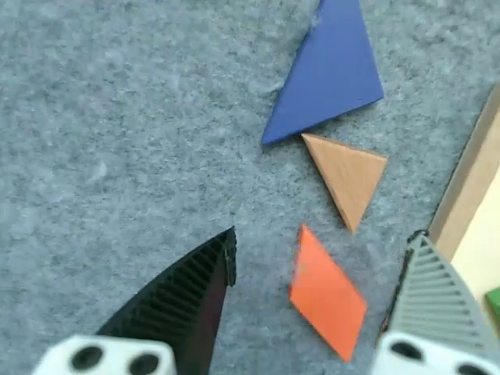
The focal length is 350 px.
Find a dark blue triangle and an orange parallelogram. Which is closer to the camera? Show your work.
Dark blue triangle: pixel (333, 69), depth ≈ 12.3 cm
Orange parallelogram: pixel (328, 293), depth ≈ 15.4 cm
Comparison: 12.3 < 15.4
Closer: dark blue triangle
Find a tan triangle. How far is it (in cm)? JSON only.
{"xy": [348, 176], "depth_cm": 13.6}
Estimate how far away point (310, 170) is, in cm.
14.5
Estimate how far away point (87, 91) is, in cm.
13.5
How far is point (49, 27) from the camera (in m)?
0.128
